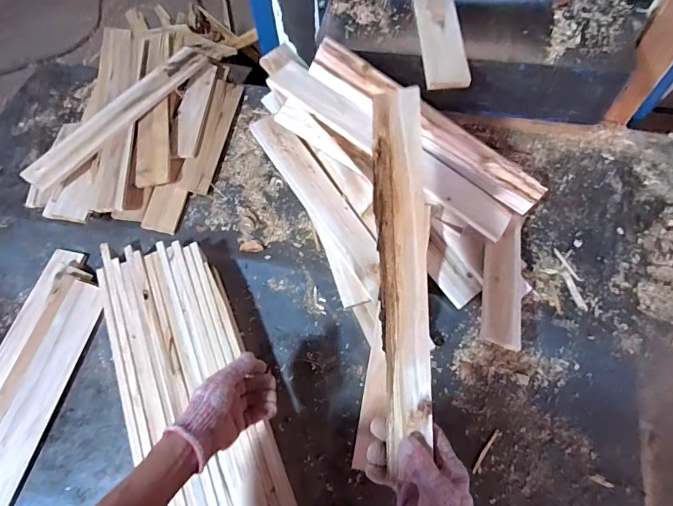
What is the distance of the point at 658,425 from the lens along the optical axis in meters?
0.670

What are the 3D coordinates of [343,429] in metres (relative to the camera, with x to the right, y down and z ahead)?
(0.011, 0.294, 0.694)

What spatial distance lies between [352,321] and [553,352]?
0.355m

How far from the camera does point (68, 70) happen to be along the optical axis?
1100 millimetres

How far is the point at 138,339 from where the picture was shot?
71.2 centimetres

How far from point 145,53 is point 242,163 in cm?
37.4

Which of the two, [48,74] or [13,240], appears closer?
[13,240]

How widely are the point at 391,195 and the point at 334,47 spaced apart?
34.2cm

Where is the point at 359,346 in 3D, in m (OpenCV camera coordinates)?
(0.042, 0.168, 0.749)

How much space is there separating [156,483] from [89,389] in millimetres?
401

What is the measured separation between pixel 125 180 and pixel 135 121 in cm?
14.4

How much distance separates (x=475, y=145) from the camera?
770 mm

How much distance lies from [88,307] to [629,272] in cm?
103.1

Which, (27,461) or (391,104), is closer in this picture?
(391,104)

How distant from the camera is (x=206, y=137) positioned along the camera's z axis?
966 millimetres

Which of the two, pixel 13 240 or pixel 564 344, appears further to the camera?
pixel 13 240

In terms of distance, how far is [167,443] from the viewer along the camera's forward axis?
462 millimetres

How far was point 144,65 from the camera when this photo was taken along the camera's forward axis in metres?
0.998

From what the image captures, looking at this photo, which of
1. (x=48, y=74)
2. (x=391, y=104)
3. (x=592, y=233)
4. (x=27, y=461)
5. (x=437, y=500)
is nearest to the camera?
(x=437, y=500)

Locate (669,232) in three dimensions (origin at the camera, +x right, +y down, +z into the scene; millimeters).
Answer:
(653, -39, 828)

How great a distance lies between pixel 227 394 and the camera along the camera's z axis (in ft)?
1.740

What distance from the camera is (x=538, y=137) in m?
0.938

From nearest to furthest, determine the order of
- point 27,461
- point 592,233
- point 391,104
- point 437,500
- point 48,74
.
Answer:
point 437,500 < point 391,104 < point 27,461 < point 592,233 < point 48,74
